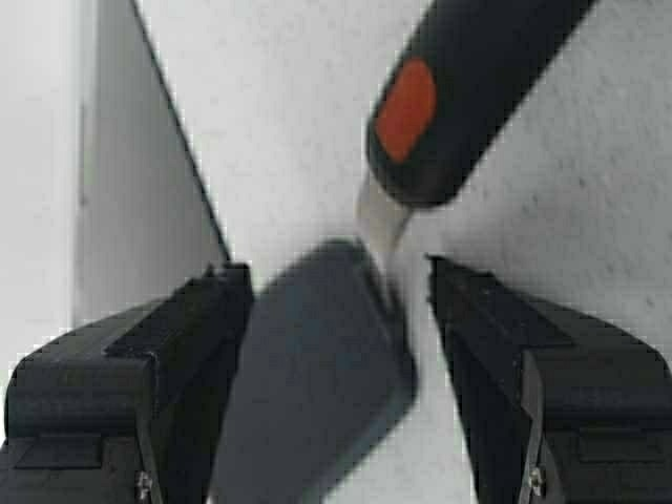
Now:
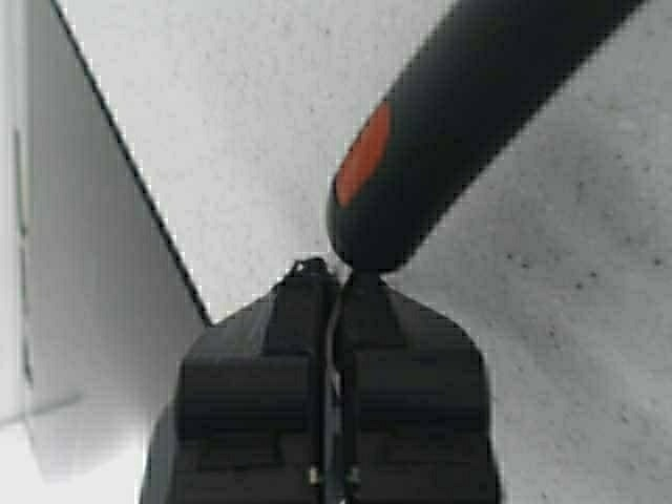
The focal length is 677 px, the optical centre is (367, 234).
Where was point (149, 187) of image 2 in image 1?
[193, 147]
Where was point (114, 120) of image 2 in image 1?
[169, 90]
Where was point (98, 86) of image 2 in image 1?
[158, 61]
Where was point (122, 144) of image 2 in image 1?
[174, 111]
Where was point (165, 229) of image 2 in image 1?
[202, 185]
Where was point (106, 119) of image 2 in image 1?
[162, 89]
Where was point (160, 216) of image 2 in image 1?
[199, 174]
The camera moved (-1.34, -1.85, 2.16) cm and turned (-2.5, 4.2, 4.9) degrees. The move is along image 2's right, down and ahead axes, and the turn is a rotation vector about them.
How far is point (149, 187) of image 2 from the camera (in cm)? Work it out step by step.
In image 1: (193, 147)
Lens distortion: small
With the camera's turn undone = (193, 147) rotated by (2.5, -4.2, -4.9) degrees = (129, 132)
Disparity in y = 132 - 187 = -55 px
Pixels from centre = 132 - 234 = -102 px
Depth = (focal length · move down - pixels from centre · move ahead) / disparity = (677 · (-1.85) - (-102) · 2.16) / (-55) = (-1252.45 - (-220.32)) / (-55) = -1032.13 / (-55) = 18.8 cm
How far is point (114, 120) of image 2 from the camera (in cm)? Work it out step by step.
In image 1: (169, 90)
Lens distortion: small
With the camera's turn undone = (169, 90) rotated by (2.5, -4.2, -4.9) degrees = (98, 75)
Disparity in y = 75 - 120 = -45 px
Pixels from centre = 75 - 234 = -159 px
Depth = (focal length · move down - pixels from centre · move ahead) / disparity = (677 · (-1.85) - (-159) · 2.16) / (-45) = (-1252.45 - (-343.44)) / (-45) = -909.01 / (-45) = 20.2 cm
